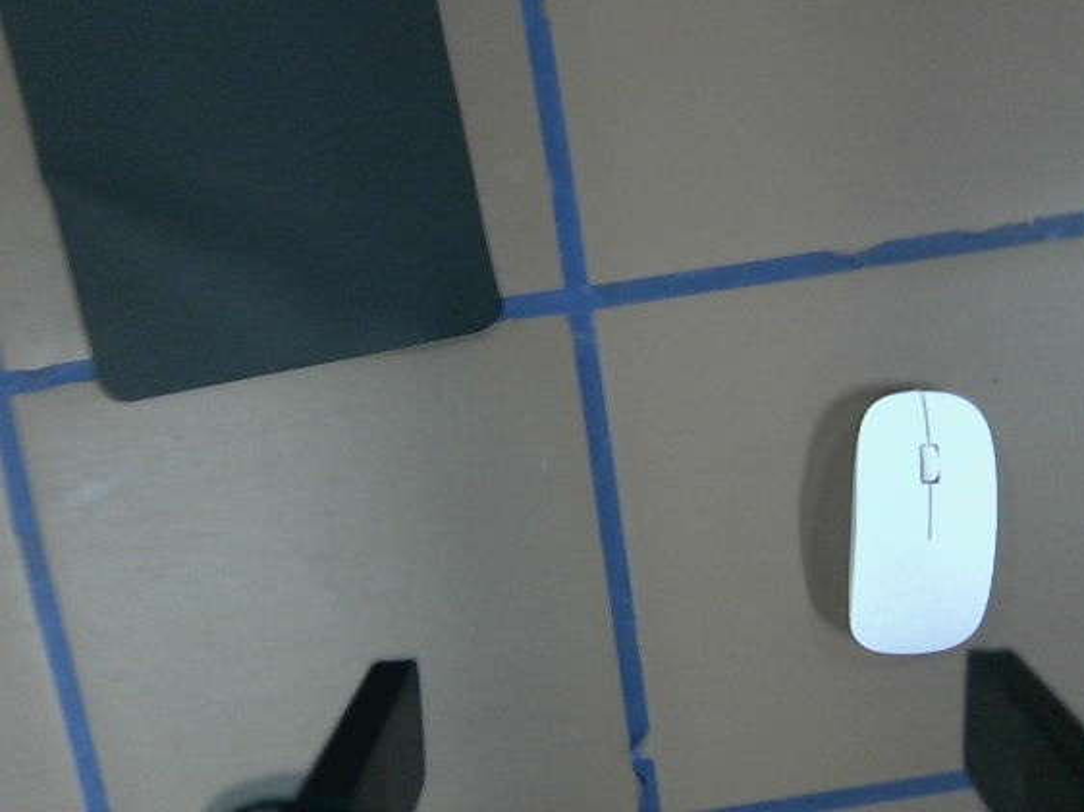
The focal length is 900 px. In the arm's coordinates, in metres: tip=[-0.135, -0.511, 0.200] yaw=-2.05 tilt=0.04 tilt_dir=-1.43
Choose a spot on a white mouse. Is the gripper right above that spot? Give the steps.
White mouse: at (922, 473)
Spot straight below the gripper: (634, 444)
Gap right in the picture ≈ 0.114 m
Gap up in the picture ≈ -0.012 m
Picture right, in the arm's axes = (cos(yaw), sin(yaw)) = (cos(-2.05), sin(-2.05)) = (-0.461, -0.887)
Picture up, in the arm's axes = (-sin(yaw), cos(yaw)) = (0.887, -0.461)
Move = gap right × picture right + gap up × picture up = 0.114 × (-0.461, -0.887) + (-0.012) × (0.887, -0.461) = (-0.063, -0.096) m
Goal = tip + move = (-0.135, -0.511) + (-0.063, -0.096) = (-0.198, -0.607) m
Distance to move = √((-0.063)² + (-0.096)²) = 0.115 m
Lined up (within 0.02 m)? 0.115 ≥ 0.02, so no
